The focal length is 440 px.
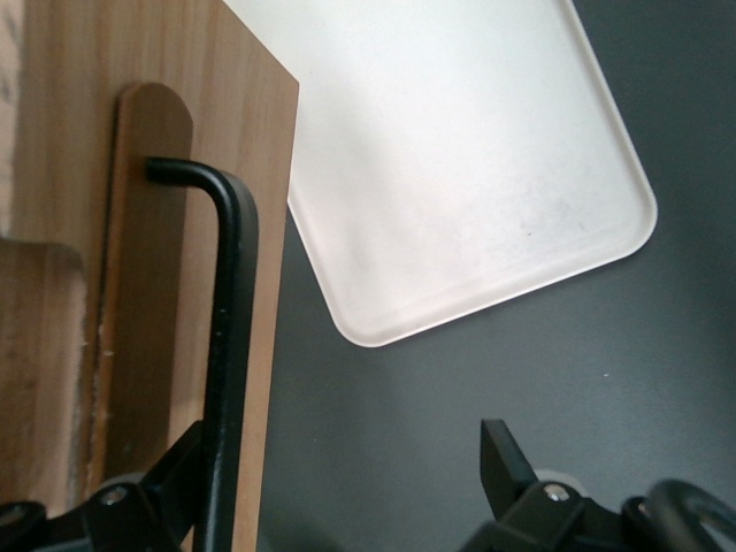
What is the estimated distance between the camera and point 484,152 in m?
0.362

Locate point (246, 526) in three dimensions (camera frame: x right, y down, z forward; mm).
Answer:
(-59, 116, 203)

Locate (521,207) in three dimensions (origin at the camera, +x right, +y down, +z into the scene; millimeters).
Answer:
(120, -56, 359)

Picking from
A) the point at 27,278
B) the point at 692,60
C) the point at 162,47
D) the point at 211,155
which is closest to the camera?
the point at 27,278

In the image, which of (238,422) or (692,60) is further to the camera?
(692,60)

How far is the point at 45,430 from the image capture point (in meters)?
0.110

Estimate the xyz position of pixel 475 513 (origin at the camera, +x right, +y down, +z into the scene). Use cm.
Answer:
(8.9, 20.7, 38.3)

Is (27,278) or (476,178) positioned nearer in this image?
(27,278)

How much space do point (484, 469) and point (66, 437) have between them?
0.376 feet

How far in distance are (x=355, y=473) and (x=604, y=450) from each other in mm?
213

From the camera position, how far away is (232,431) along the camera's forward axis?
11.9 cm

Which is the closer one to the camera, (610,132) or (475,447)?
(610,132)

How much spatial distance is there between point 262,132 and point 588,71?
27.8 centimetres

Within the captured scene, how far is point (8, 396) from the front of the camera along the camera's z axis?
102 millimetres

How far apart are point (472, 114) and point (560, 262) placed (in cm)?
14.1

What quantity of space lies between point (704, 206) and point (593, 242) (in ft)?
0.265

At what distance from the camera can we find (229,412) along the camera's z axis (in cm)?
11.7

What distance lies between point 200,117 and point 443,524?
38.4cm

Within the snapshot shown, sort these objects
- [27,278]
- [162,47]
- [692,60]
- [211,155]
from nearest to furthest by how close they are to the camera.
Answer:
[27,278] < [162,47] < [211,155] < [692,60]

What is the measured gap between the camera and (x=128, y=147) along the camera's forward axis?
120mm

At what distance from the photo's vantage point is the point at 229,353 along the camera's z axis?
0.383 feet

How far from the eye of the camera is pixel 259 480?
0.214 meters

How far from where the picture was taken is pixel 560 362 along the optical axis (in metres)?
0.360
